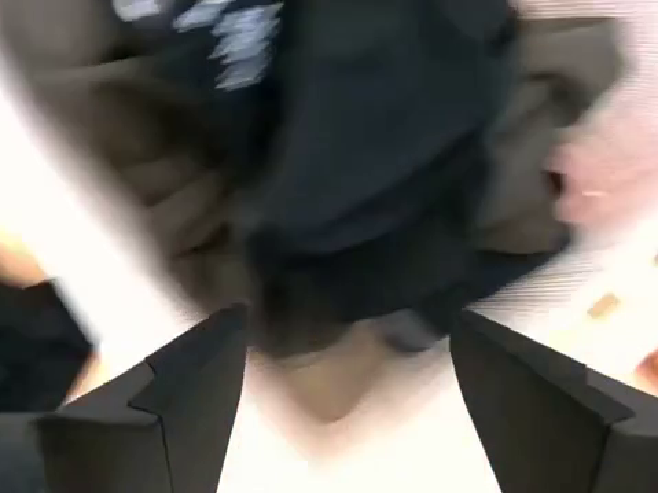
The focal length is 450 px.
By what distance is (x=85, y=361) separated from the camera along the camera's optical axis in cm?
33.6

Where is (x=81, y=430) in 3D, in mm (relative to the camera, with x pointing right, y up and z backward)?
(-23, -17, -39)

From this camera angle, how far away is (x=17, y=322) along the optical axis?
1.067 feet

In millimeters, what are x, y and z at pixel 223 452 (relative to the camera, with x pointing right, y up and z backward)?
(-21, -41, -86)

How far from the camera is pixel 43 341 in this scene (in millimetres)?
322

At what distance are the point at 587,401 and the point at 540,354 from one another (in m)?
0.016

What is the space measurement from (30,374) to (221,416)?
0.324 m

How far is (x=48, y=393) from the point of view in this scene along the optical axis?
1.084 feet

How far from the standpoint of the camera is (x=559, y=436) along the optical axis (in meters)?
0.068

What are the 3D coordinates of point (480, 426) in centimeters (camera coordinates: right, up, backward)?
(3.1, -3.7, -9.2)

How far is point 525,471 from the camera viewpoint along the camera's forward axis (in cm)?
7.7

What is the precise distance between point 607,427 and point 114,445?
0.061 meters

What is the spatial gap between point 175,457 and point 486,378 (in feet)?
0.195

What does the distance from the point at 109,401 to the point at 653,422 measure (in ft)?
0.237

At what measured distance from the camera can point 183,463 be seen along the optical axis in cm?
6.5

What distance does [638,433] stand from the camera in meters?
0.056

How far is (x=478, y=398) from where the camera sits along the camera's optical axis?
0.092m
